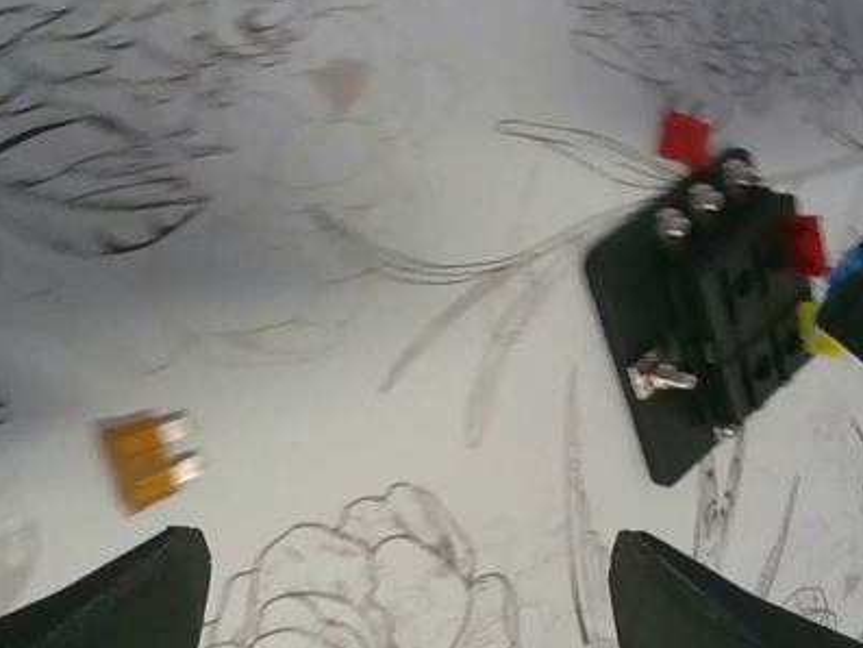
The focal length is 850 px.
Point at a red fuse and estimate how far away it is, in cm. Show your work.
Pixel: (807, 255)
Edge pixels: (806, 216), (806, 275)
Size in pixels = 275 - 216 = 59 px
True size ≈ 1.8 cm
Depth = focal length · true size / size in pixels = 850 · 1.8 / 59 = 25.9 cm
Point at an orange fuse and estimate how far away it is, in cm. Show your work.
Pixel: (148, 464)
Edge pixels: (142, 413), (165, 497)
Size in pixels = √((165 - 142)² + (497 - 413)²) = 87 px
True size ≈ 1.9 cm
Depth = focal length · true size / size in pixels = 850 · 1.9 / 87 = 18.6 cm
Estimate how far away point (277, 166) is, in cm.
18.5
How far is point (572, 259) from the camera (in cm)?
23.7
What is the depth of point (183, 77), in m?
0.17
